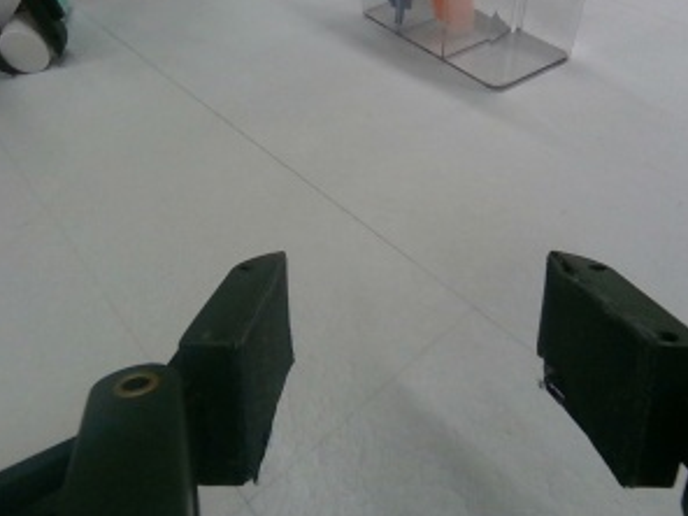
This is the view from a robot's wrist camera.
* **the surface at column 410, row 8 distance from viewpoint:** 11.1 inches
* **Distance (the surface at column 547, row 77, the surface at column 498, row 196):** 3.9 inches
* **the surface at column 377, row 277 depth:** 7.2 inches
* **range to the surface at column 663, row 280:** 6.7 inches
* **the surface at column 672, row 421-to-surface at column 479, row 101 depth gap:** 7.2 inches
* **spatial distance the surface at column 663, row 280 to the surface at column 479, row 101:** 5.0 inches
